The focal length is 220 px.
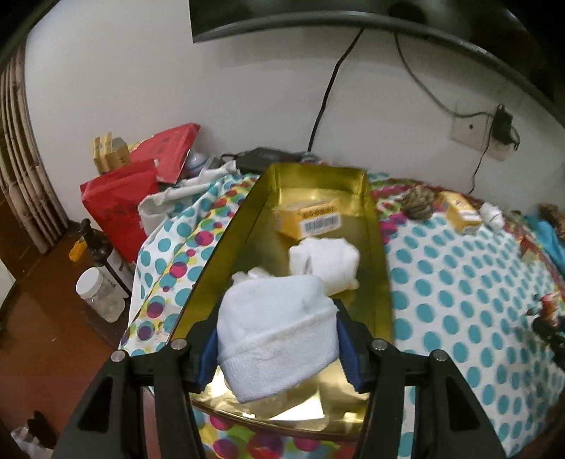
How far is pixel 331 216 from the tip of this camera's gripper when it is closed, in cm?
11.3

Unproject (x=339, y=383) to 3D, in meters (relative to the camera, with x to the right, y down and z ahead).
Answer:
(0.050, 0.115, 0.147)

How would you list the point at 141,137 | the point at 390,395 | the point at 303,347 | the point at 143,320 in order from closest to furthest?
1. the point at 390,395
2. the point at 303,347
3. the point at 143,320
4. the point at 141,137

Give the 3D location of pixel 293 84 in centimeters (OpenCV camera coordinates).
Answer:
(3.0, -32.7, 35.6)

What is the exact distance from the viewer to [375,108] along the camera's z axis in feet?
1.105

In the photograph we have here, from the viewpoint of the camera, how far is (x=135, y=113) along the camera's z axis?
0.485 m

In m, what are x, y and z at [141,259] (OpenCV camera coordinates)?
(-0.220, 0.026, 0.295)

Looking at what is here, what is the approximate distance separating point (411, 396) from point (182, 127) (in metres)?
0.645

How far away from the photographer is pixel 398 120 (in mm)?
334

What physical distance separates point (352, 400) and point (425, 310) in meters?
0.125

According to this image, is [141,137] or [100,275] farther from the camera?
[141,137]

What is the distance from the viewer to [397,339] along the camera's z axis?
171 millimetres

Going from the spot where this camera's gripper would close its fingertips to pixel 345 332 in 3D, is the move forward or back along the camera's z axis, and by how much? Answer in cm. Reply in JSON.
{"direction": "back", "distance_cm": 4.5}

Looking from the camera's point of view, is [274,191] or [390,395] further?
[274,191]

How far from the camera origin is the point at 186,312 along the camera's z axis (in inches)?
5.97

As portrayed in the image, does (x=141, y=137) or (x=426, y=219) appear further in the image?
(x=141, y=137)

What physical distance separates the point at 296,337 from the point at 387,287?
105mm

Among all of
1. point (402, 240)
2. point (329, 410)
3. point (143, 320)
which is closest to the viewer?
point (329, 410)

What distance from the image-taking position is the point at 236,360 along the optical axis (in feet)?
0.253

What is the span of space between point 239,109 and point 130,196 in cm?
30.6

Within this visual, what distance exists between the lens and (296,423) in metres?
0.124

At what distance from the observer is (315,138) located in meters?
0.428

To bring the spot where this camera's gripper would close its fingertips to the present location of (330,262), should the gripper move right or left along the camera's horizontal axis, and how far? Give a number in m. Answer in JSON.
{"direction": "right", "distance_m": 0.045}

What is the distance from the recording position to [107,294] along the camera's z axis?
0.334 meters

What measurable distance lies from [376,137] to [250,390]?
0.466 m

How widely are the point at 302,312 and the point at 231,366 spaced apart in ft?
0.132

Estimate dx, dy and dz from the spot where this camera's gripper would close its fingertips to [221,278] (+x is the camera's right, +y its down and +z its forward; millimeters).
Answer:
(-57, 0, 81)
